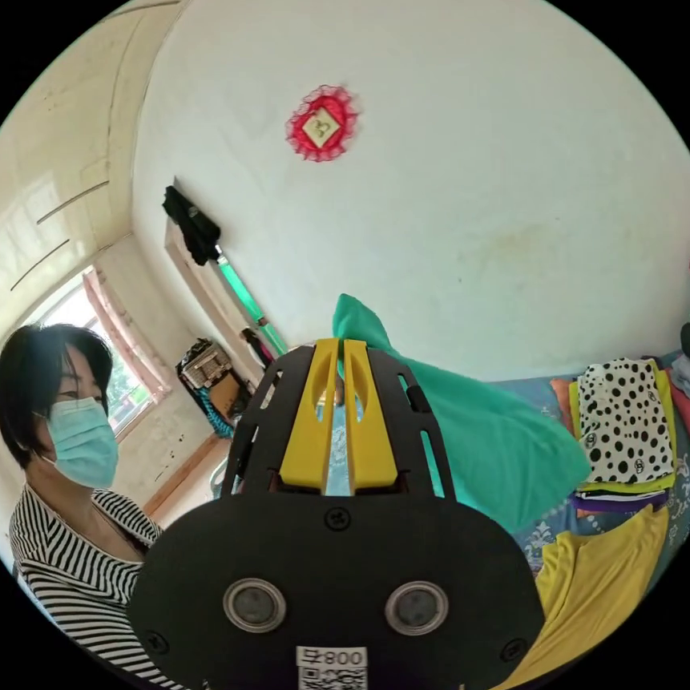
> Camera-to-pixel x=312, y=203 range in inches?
Its depth is about 37.8 in.
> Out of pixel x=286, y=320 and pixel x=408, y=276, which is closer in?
The closer one is pixel x=408, y=276.
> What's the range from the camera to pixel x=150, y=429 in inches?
I'd say 100.9 in.
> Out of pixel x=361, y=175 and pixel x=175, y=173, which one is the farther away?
It's pixel x=175, y=173.
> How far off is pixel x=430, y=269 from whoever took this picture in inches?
I'd say 35.2 in.
